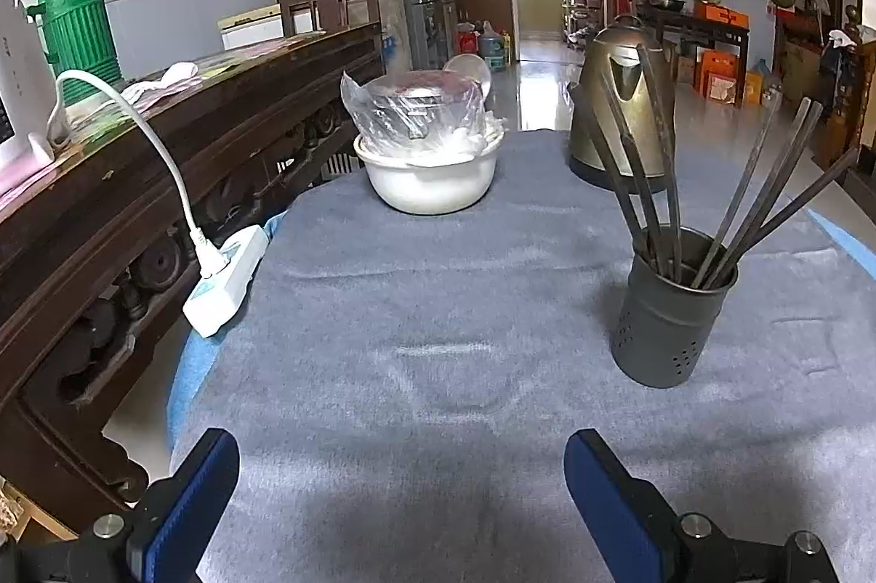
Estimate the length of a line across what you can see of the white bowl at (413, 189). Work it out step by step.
Physical size ≈ 15.1 cm
Opposite edges: (368, 175), (493, 173)
Size in the image = √((493 − 368)² + (175 − 173)²) = 125 px
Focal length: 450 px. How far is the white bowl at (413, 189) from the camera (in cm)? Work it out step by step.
Depth = focal length × physical size ÷ size in the image = 450 × 15.1 ÷ 125 = 54.4 cm
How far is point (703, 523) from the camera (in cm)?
6.7
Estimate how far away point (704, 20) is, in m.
2.442
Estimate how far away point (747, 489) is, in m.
0.222
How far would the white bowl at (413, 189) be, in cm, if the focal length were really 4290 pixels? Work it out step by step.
Depth = focal length × physical size ÷ size in the image = 4290 × 15.1 ÷ 125 = 518.2 cm
